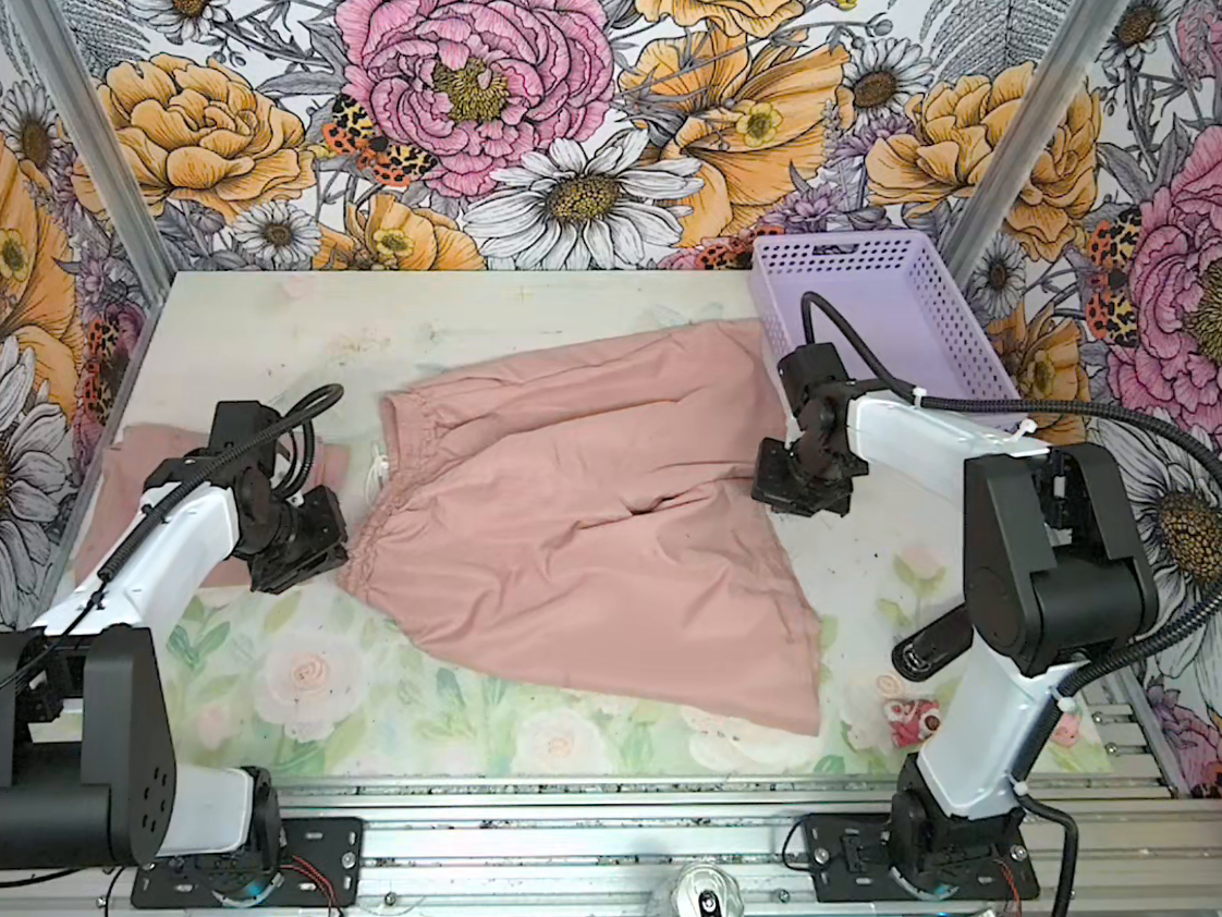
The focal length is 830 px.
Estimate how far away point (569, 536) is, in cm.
93.0
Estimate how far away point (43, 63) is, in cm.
95.8
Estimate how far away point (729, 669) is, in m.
0.853
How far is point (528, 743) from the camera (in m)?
0.827
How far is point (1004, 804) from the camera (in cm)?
63.6
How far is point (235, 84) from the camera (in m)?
1.031
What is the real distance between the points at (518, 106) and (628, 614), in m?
0.631
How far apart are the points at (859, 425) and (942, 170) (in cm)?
60.5
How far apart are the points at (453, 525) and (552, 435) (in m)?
0.153
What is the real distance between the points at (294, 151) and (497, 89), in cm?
28.8
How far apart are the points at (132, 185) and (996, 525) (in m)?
1.088
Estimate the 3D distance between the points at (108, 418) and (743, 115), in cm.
93.9
